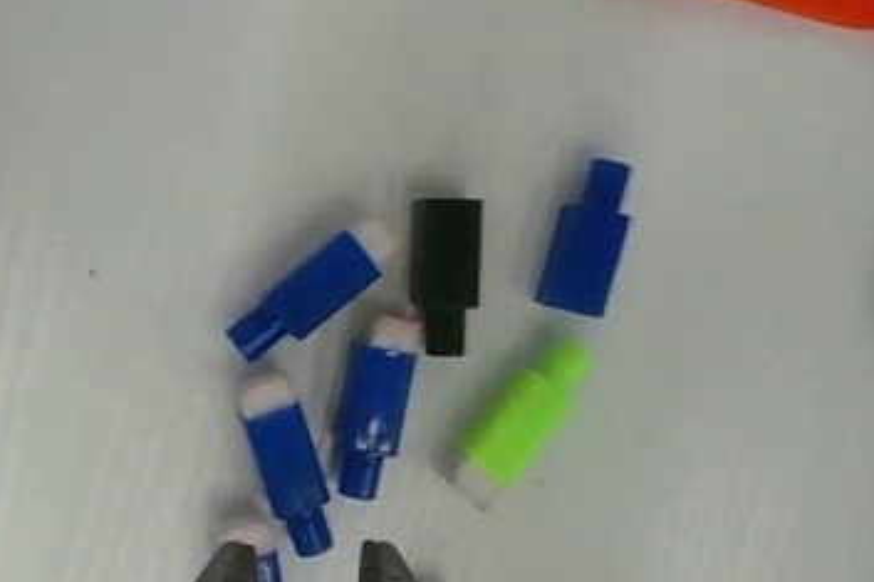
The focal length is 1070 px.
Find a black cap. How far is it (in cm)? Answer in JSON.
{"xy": [449, 216], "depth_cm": 22.3}
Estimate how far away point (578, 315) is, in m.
0.242
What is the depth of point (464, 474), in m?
0.233
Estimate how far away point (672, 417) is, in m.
0.250
